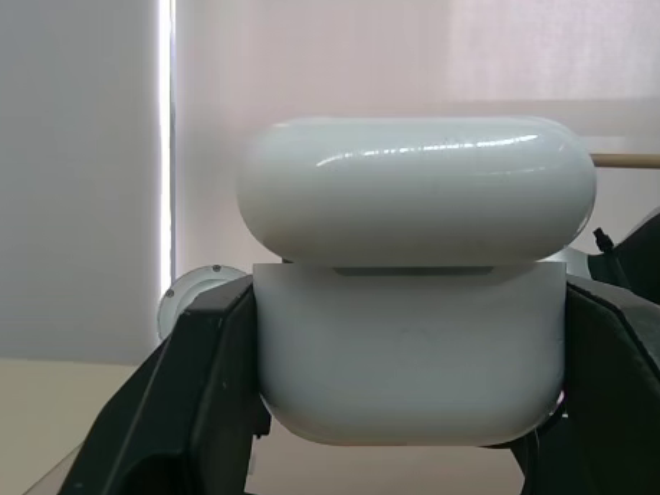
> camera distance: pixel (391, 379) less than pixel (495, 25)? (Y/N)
Y
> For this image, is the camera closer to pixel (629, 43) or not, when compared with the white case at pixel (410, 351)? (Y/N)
N
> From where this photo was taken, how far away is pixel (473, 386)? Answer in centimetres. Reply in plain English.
Close to 8.6 cm.
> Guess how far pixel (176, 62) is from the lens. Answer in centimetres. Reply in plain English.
About 96.3 cm.
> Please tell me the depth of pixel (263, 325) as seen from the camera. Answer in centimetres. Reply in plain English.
Close to 9.1 cm.
